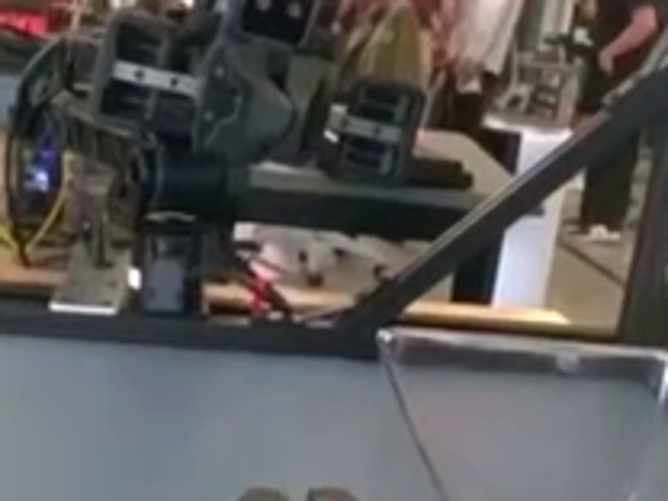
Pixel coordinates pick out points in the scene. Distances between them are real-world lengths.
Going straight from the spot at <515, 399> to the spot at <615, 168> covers 19 cm.
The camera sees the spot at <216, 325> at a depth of 74 cm.
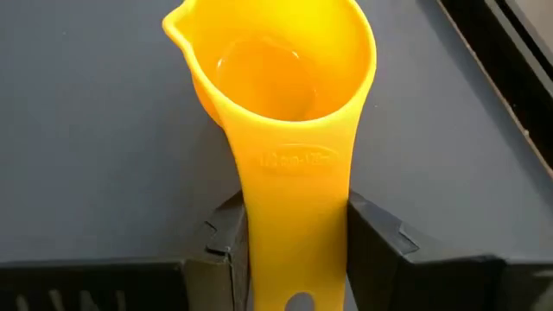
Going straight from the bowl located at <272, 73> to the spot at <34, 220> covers 12 cm.
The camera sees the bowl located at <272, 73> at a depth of 12 cm.
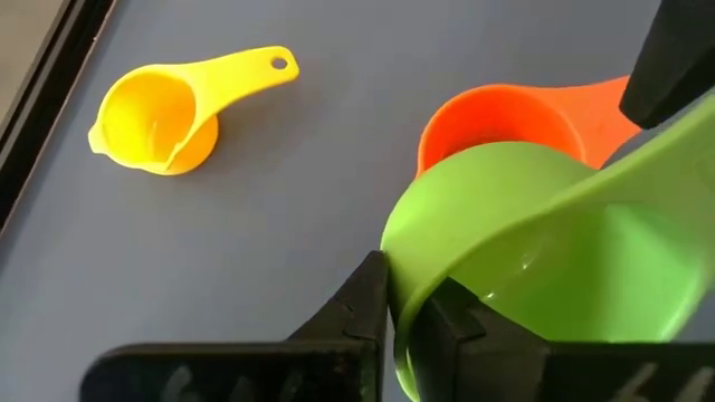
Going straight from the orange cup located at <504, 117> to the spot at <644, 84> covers 12 cm.
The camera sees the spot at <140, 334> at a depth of 24 cm.
